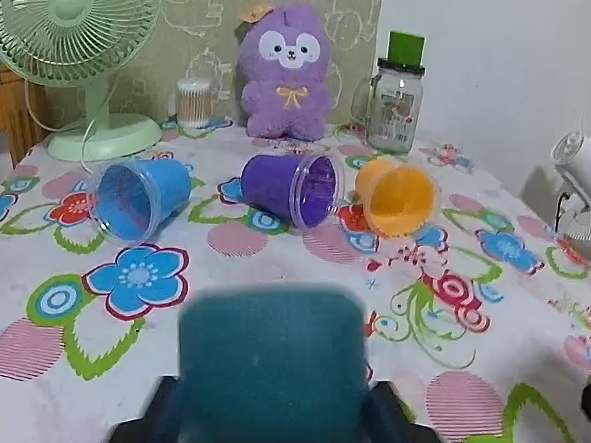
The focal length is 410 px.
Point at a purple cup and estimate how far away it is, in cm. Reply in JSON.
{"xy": [295, 191], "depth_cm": 34.6}
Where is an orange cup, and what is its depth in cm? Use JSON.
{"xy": [399, 201], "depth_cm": 40.4}
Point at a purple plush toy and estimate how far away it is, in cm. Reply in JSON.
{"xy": [285, 77], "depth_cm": 54.9}
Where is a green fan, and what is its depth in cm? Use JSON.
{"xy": [77, 33], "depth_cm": 36.9}
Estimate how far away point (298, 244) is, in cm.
36.7
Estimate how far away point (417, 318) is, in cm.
29.9
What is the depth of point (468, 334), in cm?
28.7
